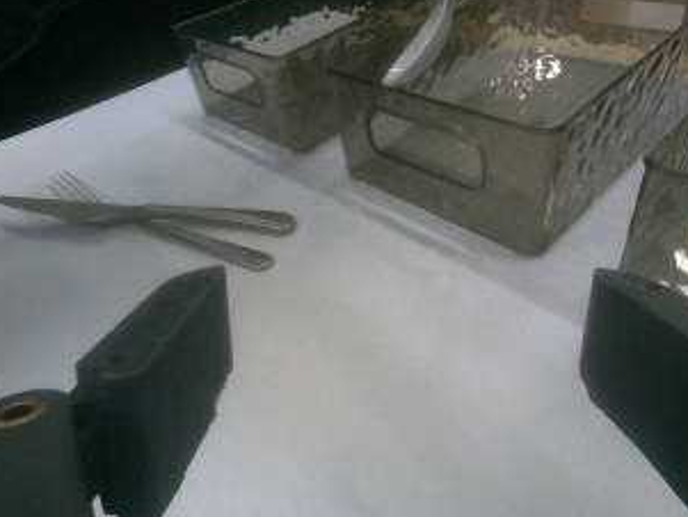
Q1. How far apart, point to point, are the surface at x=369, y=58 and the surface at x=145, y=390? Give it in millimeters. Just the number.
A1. 297

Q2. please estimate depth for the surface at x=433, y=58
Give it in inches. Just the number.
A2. 13.2

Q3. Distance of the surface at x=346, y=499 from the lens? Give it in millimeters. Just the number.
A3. 186

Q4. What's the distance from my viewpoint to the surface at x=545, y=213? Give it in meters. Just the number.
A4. 0.244

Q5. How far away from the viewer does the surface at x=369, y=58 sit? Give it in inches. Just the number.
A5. 12.6

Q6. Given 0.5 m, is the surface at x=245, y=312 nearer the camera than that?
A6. Yes.

